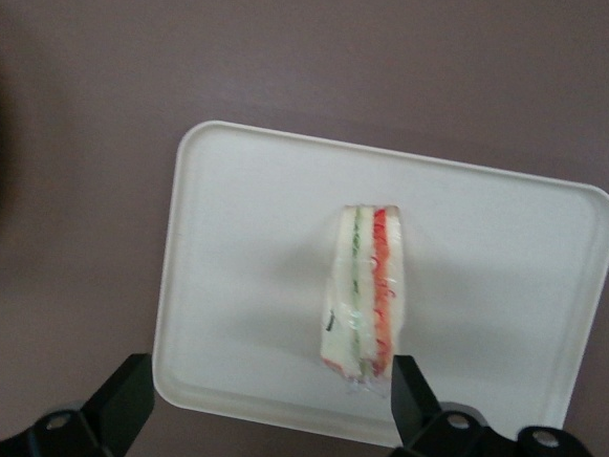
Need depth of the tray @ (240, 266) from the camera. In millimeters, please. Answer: 365
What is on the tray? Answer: A wrapped sandwich is on the tray.
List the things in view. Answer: Sandwich, white tray, brownish surface, black gripper fingers
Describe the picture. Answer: A plastic-wrapped sandwich with red and green fillings sits on a white rectangular tray on a brownish surface, with black gripper fingers at the bottom edge.
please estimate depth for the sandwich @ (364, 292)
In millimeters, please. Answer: 316
